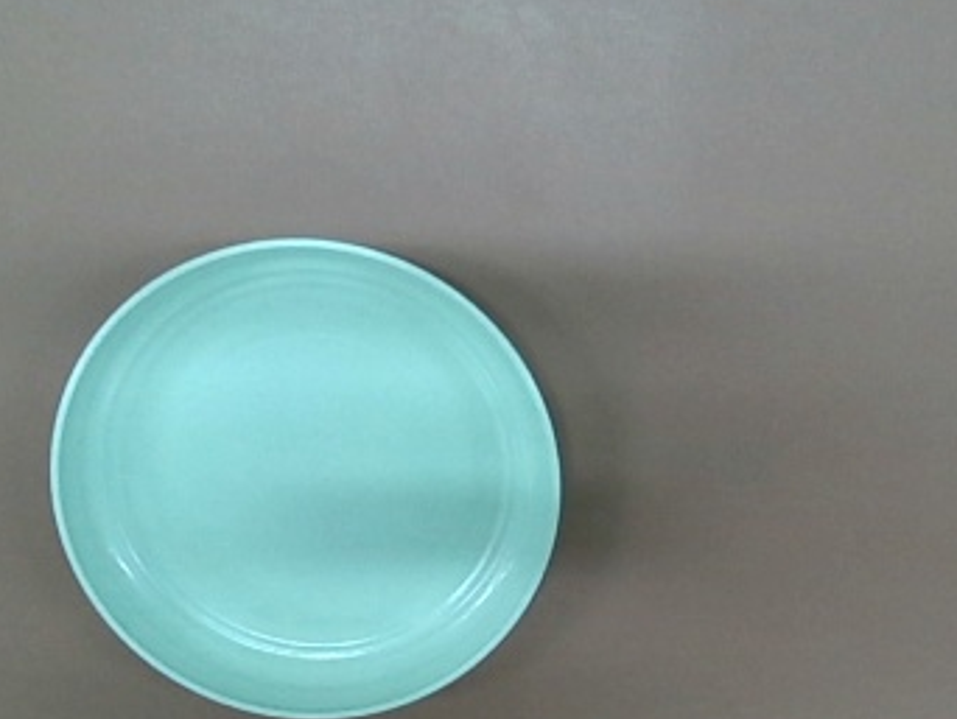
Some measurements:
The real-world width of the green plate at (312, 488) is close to 19.5 centimetres.
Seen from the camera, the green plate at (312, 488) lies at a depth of 44.4 centimetres.
